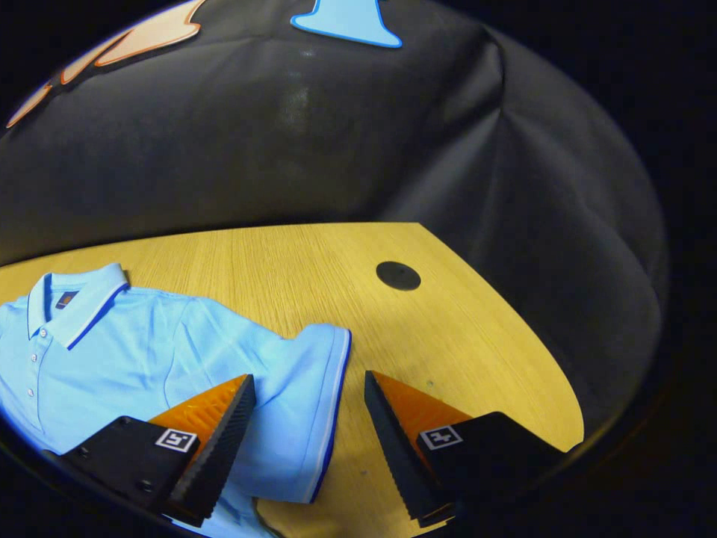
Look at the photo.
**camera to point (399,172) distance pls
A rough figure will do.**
That's 0.37 metres.

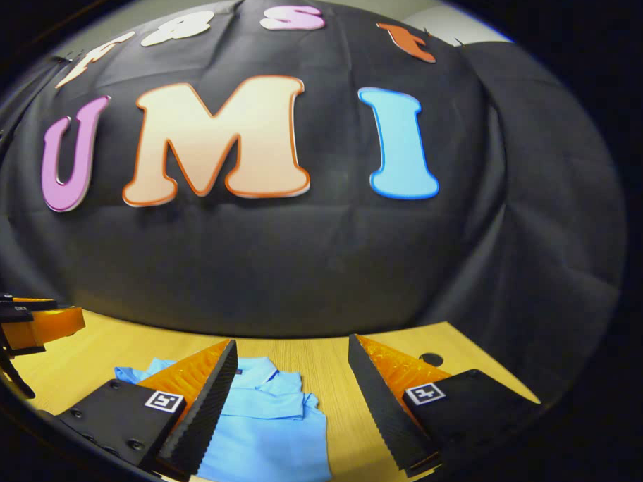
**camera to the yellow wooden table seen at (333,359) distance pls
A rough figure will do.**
That's 0.37 metres.

